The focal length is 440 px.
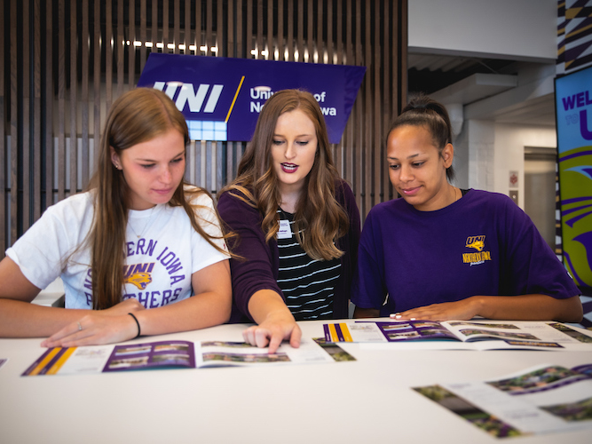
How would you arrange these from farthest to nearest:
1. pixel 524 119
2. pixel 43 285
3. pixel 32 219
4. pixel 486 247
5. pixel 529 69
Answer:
pixel 524 119 → pixel 529 69 → pixel 32 219 → pixel 486 247 → pixel 43 285

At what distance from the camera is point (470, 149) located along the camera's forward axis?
23.8ft

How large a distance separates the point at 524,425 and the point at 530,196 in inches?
313

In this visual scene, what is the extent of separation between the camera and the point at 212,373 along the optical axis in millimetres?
903

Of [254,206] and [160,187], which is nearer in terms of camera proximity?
[160,187]

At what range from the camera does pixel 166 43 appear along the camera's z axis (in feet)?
12.0

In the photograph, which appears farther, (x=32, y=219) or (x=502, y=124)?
(x=502, y=124)

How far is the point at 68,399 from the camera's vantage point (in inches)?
30.4

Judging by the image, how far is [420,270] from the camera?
1652 millimetres

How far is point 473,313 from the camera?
56.7 inches

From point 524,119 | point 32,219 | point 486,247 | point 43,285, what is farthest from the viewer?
point 524,119

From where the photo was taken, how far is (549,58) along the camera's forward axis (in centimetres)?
446

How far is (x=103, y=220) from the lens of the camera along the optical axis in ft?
4.37

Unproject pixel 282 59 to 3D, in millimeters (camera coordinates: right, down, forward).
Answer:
(-119, -1445, 3914)

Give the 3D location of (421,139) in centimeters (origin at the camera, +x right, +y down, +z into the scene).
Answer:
(47, -31, 165)

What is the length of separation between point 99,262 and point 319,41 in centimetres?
325

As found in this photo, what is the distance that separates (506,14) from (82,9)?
12.6ft

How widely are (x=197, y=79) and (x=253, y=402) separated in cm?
331

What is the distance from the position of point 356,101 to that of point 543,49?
6.78ft

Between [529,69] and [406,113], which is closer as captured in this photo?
[406,113]

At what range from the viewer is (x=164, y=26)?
3668 mm

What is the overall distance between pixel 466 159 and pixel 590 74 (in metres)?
3.55

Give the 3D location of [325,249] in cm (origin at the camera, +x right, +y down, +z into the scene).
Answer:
(11, 11, 171)
